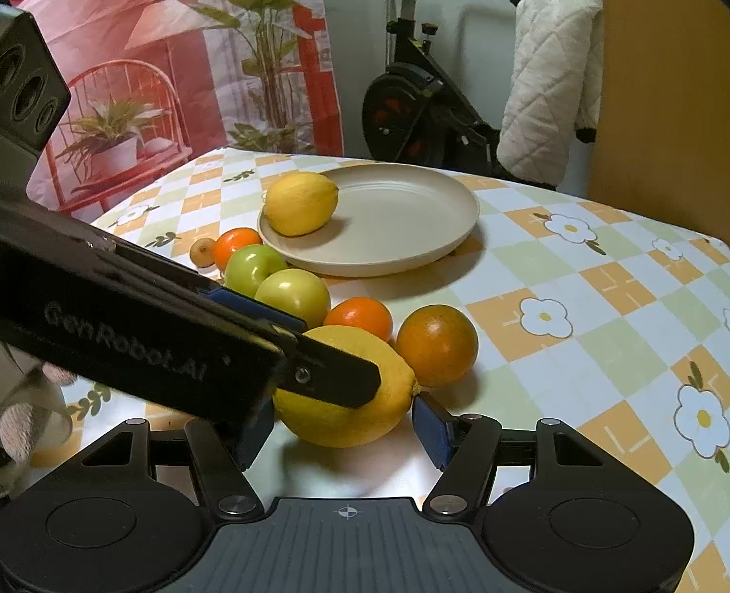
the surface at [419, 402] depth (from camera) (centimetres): 12.7
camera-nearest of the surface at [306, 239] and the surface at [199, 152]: surface at [306, 239]
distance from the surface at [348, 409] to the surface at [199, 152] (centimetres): 103.2
